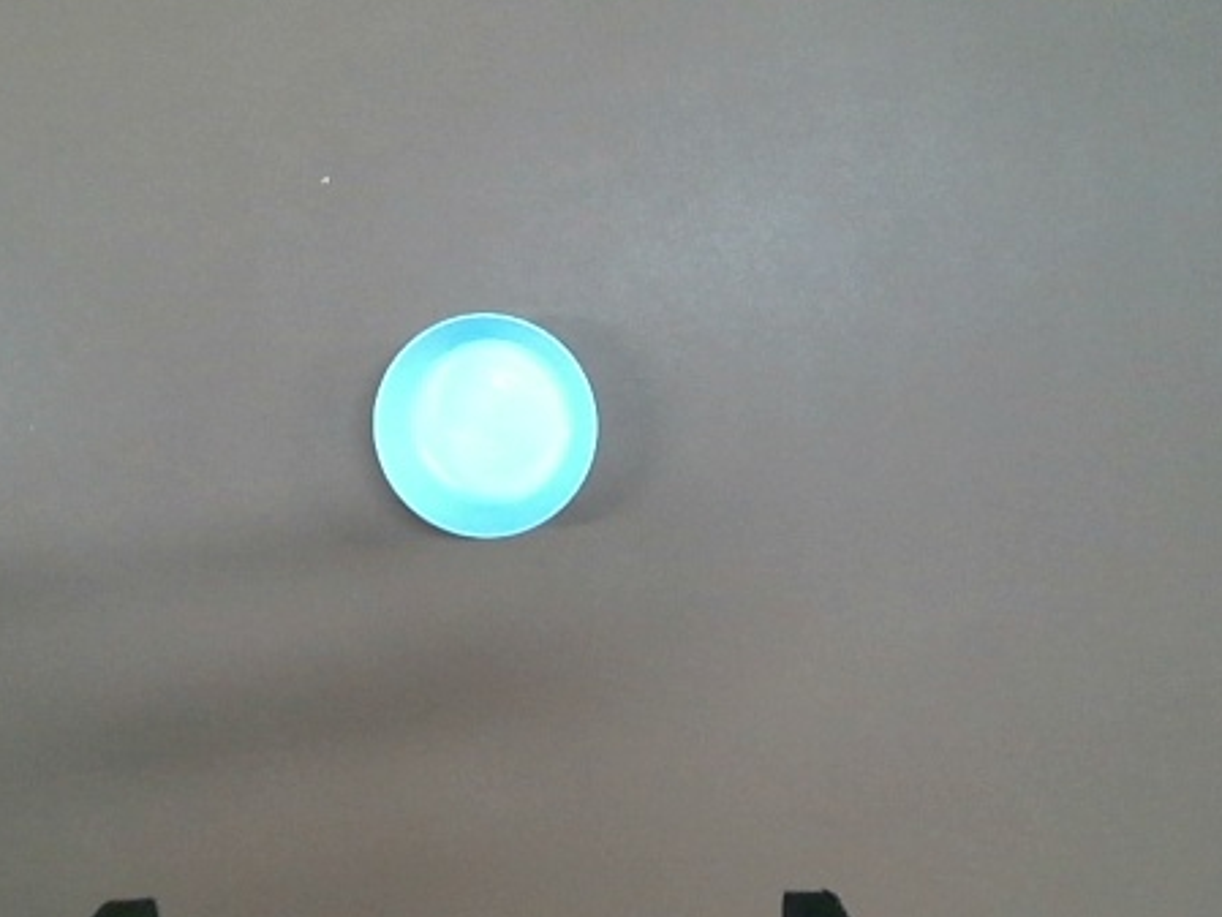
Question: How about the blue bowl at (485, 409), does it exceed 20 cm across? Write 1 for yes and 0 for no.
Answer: 0

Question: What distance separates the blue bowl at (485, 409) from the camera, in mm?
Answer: ~604 mm

